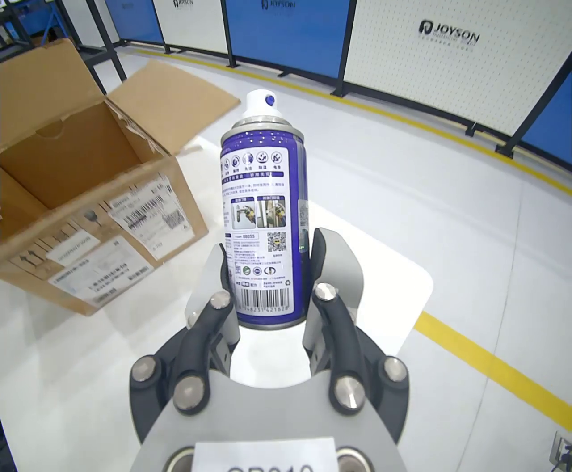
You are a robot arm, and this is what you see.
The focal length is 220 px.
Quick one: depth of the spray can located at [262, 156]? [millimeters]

Depth: 94mm.

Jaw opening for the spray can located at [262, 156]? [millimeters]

Just about 41mm.

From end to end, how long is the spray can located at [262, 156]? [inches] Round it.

I'd say 5in.

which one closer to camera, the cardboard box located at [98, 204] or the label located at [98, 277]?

Going with the cardboard box.

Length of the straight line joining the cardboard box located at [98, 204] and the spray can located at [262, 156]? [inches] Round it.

I get 9in.

